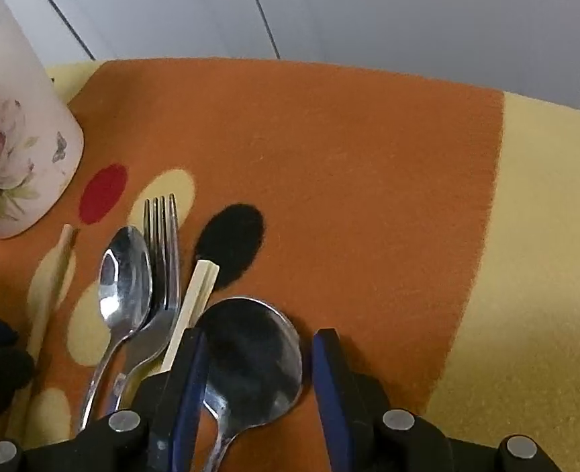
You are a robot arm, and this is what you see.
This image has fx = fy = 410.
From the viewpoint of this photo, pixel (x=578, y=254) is 11.9 cm away.
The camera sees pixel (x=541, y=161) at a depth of 13.9 cm.
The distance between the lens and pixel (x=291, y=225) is 15.4 cm.
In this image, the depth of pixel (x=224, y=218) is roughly 16.4 cm.
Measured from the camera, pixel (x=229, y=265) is 15.2 cm away.
